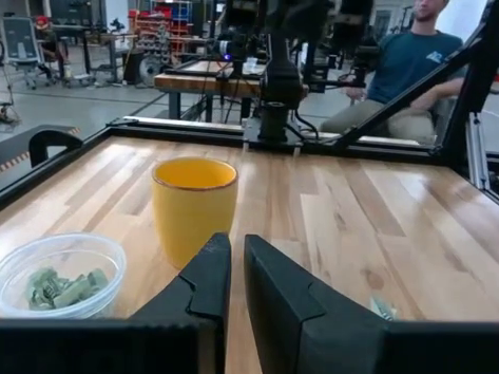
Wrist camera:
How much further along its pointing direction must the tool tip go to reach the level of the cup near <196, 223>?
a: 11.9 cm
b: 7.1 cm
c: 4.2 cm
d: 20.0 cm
d
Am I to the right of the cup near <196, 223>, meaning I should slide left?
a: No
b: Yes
b
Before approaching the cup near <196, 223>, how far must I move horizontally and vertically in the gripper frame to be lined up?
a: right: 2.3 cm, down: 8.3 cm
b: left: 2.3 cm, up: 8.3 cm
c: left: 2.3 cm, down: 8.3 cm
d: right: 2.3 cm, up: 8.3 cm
c
